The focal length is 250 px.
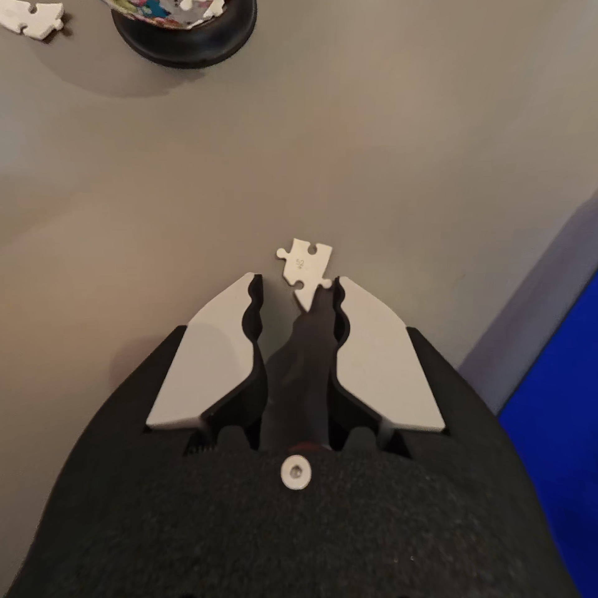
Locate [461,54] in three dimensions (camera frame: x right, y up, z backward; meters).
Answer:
(0.112, 0.168, -0.173)

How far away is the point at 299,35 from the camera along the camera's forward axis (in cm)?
16.7

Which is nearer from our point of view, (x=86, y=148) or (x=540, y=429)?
(x=540, y=429)

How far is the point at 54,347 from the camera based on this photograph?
134 mm

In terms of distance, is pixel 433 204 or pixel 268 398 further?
pixel 433 204

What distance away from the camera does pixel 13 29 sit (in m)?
0.153

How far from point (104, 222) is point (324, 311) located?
0.446 ft

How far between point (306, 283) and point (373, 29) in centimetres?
18.3

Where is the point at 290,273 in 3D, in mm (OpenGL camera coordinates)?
(-5, 15, -145)

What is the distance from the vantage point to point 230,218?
0.149 meters

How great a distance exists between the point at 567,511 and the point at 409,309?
95mm

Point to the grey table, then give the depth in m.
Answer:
[388, 145], 0.161 m

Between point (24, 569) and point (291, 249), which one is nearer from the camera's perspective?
point (24, 569)

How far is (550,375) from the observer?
0.426 feet

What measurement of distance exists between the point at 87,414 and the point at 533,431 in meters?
0.218

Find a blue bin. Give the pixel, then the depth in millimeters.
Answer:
[563,420], 108 millimeters

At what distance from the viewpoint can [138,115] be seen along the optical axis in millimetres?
153

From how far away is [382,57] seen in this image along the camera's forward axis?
0.169 meters

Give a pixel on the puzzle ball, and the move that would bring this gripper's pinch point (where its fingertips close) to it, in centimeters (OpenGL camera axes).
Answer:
(168, 9), offset (-6.4, 13.1, 2.0)

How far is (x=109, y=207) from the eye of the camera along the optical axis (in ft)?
0.476
